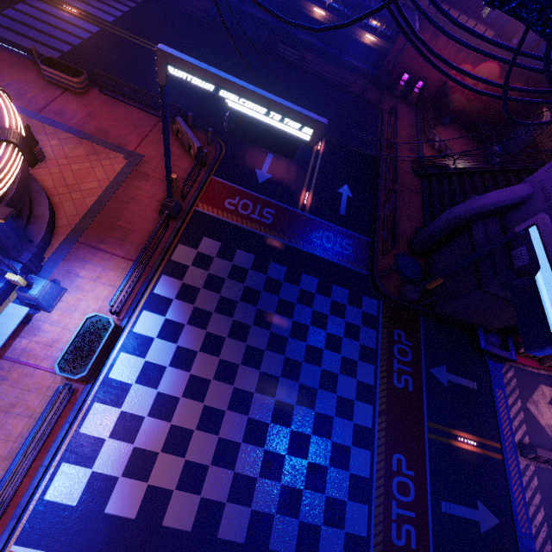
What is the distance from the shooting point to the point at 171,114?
16.4 meters

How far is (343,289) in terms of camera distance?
49.6 ft

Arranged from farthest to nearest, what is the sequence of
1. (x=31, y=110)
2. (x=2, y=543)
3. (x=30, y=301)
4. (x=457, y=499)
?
1. (x=31, y=110)
2. (x=457, y=499)
3. (x=30, y=301)
4. (x=2, y=543)

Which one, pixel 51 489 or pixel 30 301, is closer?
pixel 51 489

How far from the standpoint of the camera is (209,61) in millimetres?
21188

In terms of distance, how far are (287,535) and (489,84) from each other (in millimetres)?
16286

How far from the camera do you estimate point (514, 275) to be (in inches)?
490

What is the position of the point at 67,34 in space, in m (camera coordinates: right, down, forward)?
(-13.58, -15.72, 18.00)

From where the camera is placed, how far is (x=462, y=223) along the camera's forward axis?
14.9 m

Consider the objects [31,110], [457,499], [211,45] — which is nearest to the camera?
[457,499]

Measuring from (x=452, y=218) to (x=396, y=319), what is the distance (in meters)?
6.27

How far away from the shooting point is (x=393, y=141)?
21.6 meters

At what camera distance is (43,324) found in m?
10.2

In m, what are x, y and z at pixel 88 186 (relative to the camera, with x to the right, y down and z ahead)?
(-9.03, -4.30, 13.28)

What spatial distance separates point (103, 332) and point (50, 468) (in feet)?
14.2

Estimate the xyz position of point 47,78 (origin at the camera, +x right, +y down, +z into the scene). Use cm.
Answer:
(-1272, -1100, 1534)

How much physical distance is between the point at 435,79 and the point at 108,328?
33407 mm

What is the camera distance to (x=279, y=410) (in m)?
11.4

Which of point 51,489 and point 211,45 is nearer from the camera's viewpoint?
point 51,489

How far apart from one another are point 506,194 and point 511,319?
6.57 m

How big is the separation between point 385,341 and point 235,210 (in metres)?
10.7

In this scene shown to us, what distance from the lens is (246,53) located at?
76.4 ft

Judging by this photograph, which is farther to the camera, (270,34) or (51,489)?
(270,34)
